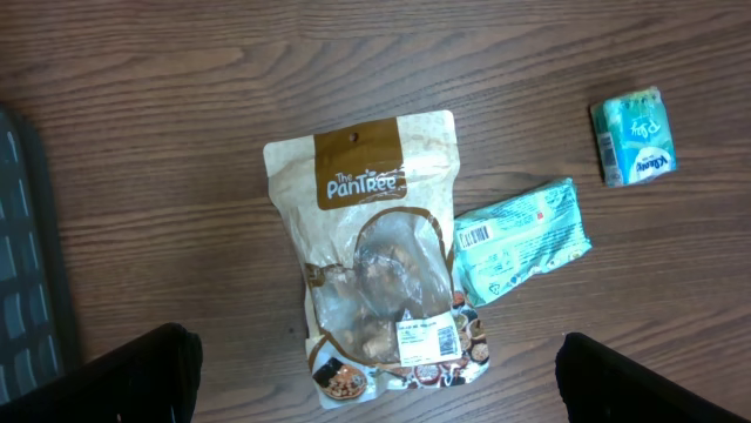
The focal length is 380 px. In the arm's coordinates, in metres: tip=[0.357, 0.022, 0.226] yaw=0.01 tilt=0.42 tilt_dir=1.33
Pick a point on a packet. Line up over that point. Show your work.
Packet: at (360, 178)
Going straight down, the gripper lands at: (346, 243)
Gap right in the image: about 0.010 m
Gap up in the image: about 0.050 m
Image right, in the arm's axes = (cos(yaw), sin(yaw)) = (cos(0.01), sin(0.01)) = (1.000, 0.010)
Image up, in the arm's axes = (-sin(yaw), cos(yaw)) = (-0.010, 1.000)
Move = gap right * image right + gap up * image up = 0.010 * (1.000, 0.010) + 0.050 * (-0.010, 1.000) = (0.009, 0.050) m
Target = tip + move = (0.357, 0.022) + (0.009, 0.050) = (0.366, 0.072) m
Distance to move = sqrt(0.009^2 + 0.050^2) = 0.051 m
Lined up before the move (within 0.02 m)? 0.051 >= 0.02, so no
